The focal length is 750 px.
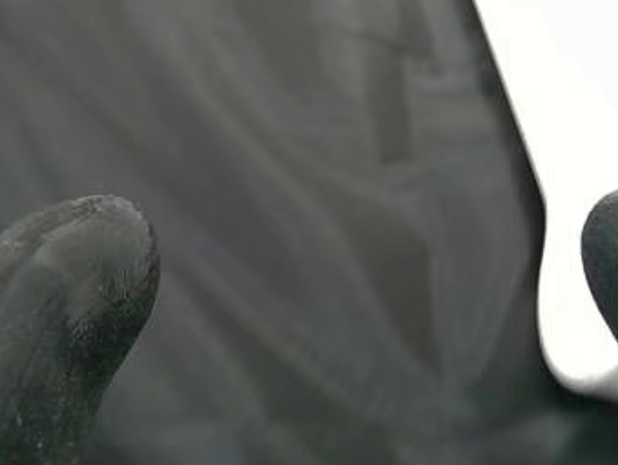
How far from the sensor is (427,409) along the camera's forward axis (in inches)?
5.83

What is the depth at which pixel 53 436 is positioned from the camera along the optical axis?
0.073 metres

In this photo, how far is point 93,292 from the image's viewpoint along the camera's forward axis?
0.081 meters

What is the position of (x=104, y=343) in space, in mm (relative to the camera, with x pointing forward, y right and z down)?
(85, -23, 12)

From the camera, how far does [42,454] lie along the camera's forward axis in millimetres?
70

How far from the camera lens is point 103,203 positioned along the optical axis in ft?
0.313

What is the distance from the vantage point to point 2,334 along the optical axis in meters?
0.067

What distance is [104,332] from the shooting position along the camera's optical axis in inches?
3.32

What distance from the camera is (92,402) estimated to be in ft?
0.279

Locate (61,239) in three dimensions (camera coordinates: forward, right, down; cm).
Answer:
(8.1, -2.7, 0.1)

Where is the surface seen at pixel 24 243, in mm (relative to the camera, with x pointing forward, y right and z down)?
(79, -30, 1)

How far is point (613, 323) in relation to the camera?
9.9 centimetres
